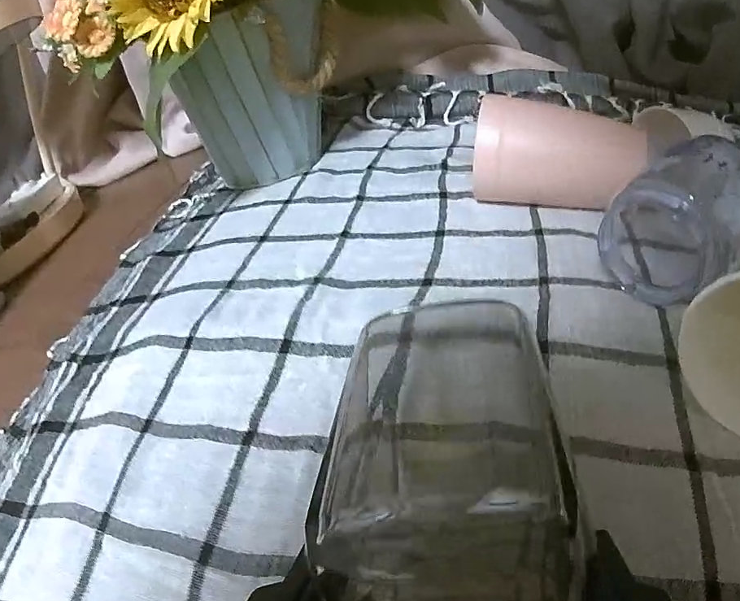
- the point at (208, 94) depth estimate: 0.361 metres
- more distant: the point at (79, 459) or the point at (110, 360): The point at (110, 360)
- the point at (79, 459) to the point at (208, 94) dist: 0.279 metres
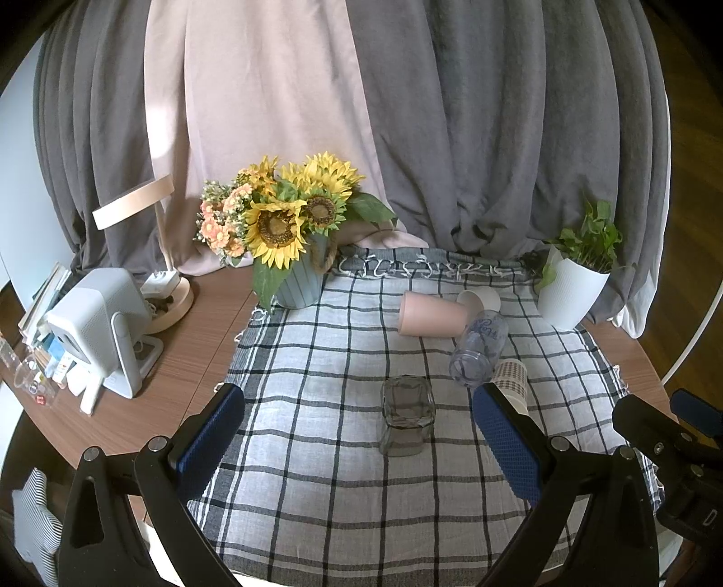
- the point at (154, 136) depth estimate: 0.402 metres
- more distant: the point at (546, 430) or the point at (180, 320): The point at (180, 320)
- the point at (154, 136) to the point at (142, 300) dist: 0.382 metres
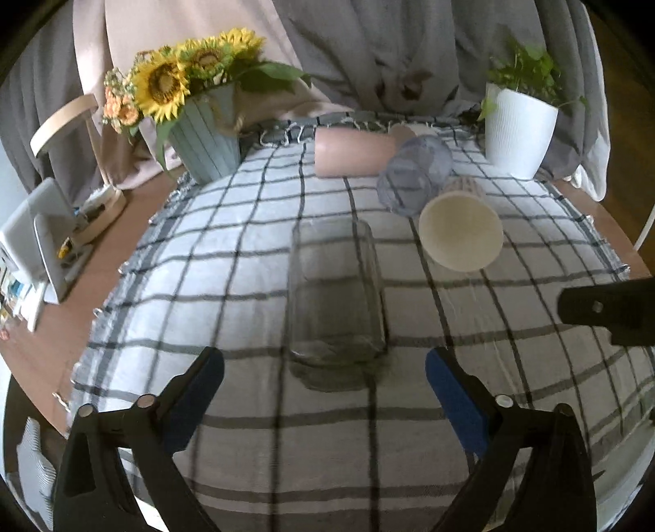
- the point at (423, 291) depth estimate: 0.193 metres
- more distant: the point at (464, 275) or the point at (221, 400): The point at (464, 275)
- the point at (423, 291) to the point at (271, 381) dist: 0.136 metres
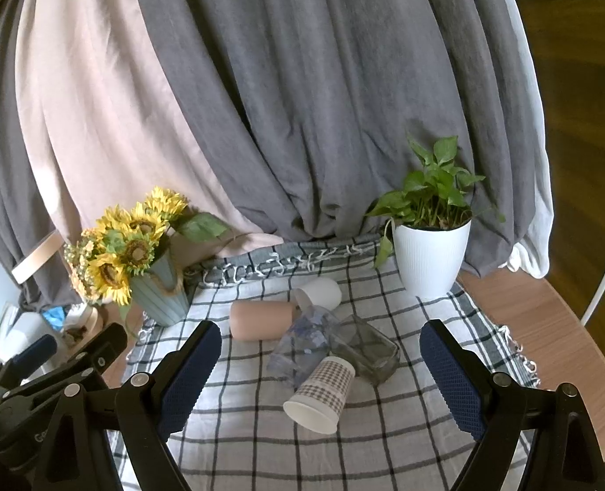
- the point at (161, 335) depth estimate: 0.514 metres
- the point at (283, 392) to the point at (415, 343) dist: 0.218 metres
